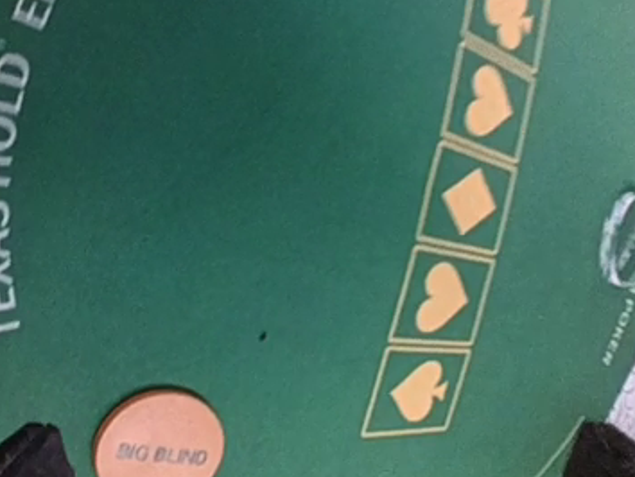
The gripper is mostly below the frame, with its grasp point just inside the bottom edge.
1. Estimate the distance from the camera to the orange disc located at (156, 452). Report lengths in m. Roughly is fine. Number only.
0.19
2. Is the orange disc located at (156, 452) right of the gripper or left of it?
left
